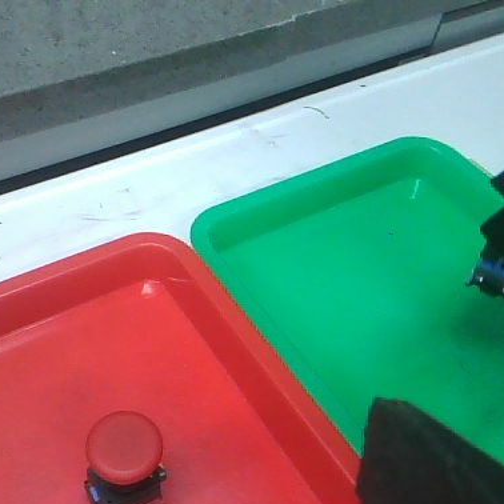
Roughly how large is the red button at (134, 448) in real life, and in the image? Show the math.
True span ≈ 3.7 cm
Endpoints: (86, 448), (162, 448)
Span in the image = 162 − 86 = 76 px
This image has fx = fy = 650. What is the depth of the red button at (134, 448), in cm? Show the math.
Depth = focal length × true span / span in the image = 650 × 3.7 / 76 = 31.6 cm
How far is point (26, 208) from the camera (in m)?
0.53
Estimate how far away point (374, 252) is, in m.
0.52
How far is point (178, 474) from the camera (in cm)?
39.0
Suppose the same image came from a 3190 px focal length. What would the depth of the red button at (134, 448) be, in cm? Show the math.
Depth = focal length × true span / span in the image = 3190 × 3.7 / 76 = 155.3 cm
